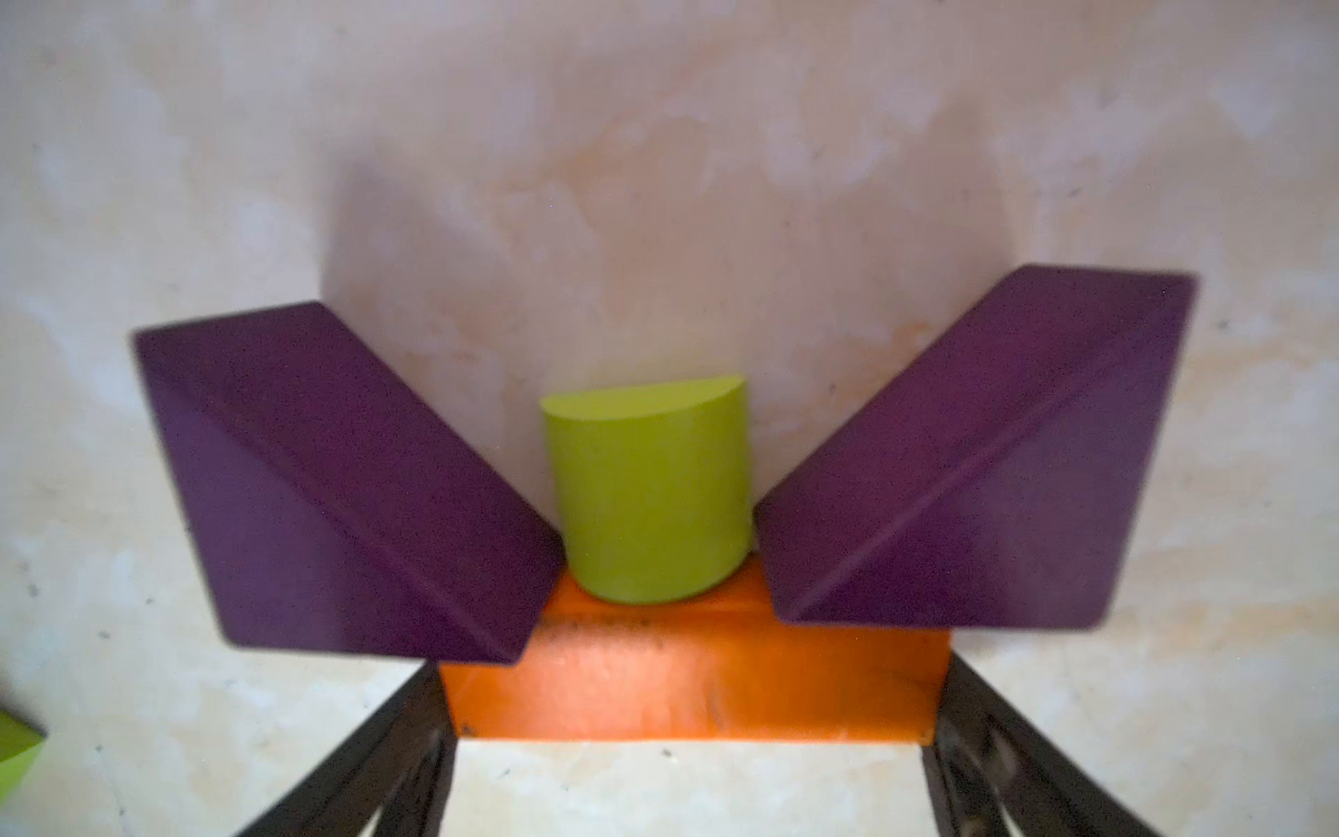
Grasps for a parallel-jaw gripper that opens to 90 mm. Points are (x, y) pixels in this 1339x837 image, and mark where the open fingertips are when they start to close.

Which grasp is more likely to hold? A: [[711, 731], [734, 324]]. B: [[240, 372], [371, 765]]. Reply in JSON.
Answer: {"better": "A", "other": "finger_hits_object"}

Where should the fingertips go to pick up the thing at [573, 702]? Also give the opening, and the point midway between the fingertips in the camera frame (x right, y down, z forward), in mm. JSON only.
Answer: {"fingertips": [[630, 270], [658, 751]], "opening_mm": 89, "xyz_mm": [-4, 23, 84]}

